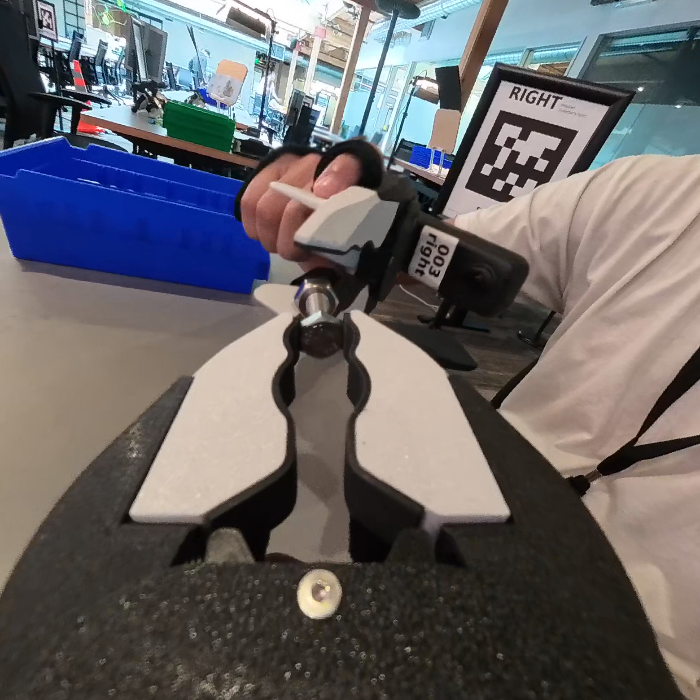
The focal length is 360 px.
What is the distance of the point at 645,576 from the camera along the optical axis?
1.106 feet

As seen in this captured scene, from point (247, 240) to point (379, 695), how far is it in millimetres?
435

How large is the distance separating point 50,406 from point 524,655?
31.0 cm

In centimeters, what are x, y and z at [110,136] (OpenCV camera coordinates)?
(-177.7, -157.2, 248.2)

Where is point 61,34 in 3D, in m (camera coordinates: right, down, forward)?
(-3.970, -4.313, 4.533)

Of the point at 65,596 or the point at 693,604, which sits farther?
the point at 693,604

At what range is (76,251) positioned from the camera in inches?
15.25

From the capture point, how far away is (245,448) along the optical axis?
0.074 metres

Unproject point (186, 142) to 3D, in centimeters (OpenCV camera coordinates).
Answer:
(-69.7, -87.4, 144.3)

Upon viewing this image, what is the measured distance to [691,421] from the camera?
34.4 cm

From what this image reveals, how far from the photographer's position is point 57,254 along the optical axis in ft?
1.259

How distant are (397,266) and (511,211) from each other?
284 millimetres

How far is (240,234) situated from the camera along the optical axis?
41.5 centimetres

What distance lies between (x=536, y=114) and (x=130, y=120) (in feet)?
5.504

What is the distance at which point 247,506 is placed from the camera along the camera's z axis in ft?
0.214

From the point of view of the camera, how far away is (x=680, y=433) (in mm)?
348

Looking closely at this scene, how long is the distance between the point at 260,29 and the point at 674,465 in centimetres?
288.2

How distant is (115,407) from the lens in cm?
26.2

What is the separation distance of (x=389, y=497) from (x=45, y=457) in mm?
253
